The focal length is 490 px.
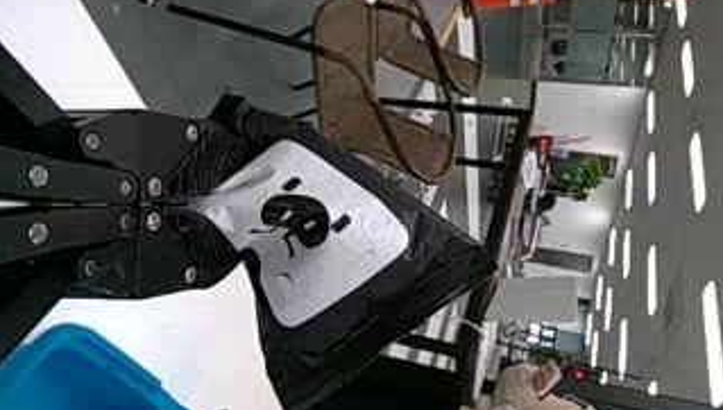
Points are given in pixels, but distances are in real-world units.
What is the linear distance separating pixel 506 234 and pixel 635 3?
925.7 cm

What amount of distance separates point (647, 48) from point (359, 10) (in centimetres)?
901.7

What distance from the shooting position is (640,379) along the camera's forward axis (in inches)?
238.09

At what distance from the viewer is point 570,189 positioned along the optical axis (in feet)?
28.61

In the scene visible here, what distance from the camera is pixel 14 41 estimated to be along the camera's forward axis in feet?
1.15

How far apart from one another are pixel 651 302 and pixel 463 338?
20.713 feet

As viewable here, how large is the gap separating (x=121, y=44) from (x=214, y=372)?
102.8 cm

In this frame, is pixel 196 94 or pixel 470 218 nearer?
pixel 196 94

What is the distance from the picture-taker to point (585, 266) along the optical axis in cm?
873.7

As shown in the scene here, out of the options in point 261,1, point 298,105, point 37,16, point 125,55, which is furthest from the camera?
point 298,105

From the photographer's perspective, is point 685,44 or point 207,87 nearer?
point 207,87

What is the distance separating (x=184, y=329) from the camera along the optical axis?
542 mm

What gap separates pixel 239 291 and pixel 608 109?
9767mm

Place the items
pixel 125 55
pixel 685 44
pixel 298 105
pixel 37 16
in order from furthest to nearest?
pixel 685 44 → pixel 298 105 → pixel 125 55 → pixel 37 16

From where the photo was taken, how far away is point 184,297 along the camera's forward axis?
0.54 meters

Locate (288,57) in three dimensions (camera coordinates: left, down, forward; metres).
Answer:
(0.286, -0.592, 1.999)

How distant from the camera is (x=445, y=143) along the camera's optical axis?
168.6 centimetres

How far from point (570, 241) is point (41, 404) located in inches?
376.30

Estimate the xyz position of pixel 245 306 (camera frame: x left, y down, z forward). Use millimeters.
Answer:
(146, 130, 641)

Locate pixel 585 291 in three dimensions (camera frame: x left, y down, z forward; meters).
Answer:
(-4.175, 1.609, 8.765)

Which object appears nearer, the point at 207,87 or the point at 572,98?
the point at 207,87

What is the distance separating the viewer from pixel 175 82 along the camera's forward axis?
4.864 feet

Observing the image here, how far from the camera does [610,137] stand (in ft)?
29.07
